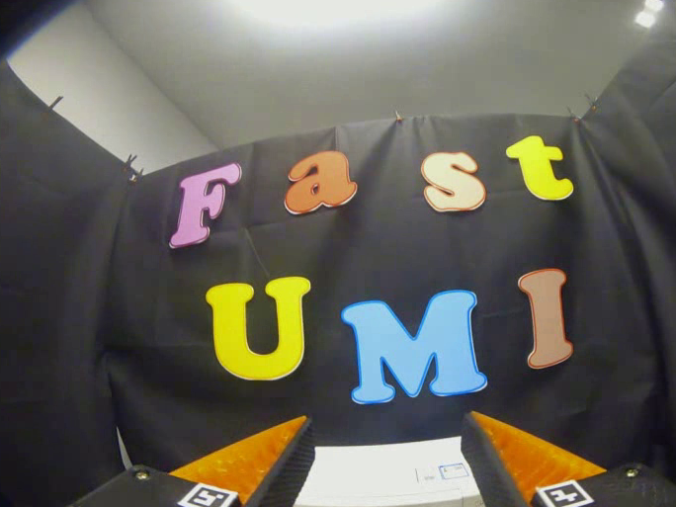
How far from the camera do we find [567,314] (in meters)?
0.672

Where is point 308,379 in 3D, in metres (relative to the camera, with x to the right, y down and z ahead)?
(-0.079, 0.344, 0.729)

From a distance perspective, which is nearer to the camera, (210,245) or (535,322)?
(535,322)

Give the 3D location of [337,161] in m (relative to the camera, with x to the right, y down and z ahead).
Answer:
(-0.009, -0.326, 0.968)

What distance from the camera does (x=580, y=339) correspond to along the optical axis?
64.3 cm

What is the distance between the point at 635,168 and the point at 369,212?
2.779 feet

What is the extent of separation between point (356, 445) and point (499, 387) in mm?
388

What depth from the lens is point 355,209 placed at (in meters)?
0.883

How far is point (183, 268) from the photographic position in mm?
894

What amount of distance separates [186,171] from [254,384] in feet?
2.807

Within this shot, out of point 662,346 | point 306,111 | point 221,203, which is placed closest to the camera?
point 662,346

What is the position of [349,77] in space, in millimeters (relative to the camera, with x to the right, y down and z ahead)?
(20, -1342, 1851)

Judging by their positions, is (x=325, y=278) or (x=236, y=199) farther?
(x=236, y=199)

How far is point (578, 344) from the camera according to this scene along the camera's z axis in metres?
0.641

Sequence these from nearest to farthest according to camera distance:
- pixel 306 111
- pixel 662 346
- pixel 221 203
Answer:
pixel 662 346
pixel 221 203
pixel 306 111

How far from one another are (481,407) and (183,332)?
0.818 metres

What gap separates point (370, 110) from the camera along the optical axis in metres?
2.117

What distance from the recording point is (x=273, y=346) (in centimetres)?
77.2

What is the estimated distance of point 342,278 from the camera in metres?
0.810

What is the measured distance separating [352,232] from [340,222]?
50mm

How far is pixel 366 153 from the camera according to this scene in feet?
3.166

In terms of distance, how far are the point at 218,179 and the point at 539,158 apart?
103.9cm

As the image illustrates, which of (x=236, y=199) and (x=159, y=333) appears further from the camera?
(x=236, y=199)
